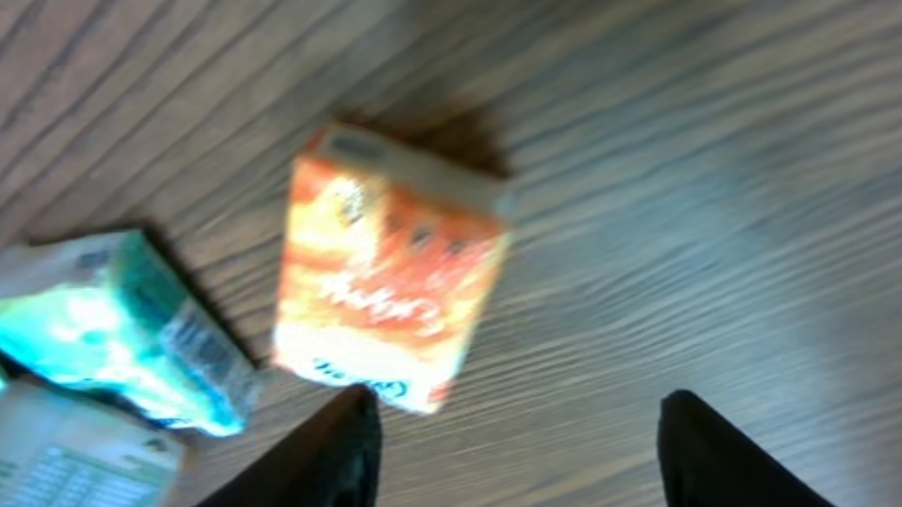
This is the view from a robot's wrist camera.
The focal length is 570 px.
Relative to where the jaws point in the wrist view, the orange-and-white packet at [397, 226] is 18 mm up.
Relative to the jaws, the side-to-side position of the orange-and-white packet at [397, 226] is 27 mm left.
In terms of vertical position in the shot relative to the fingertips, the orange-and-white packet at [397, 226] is further up.
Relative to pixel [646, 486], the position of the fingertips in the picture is higher.
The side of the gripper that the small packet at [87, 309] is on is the left.
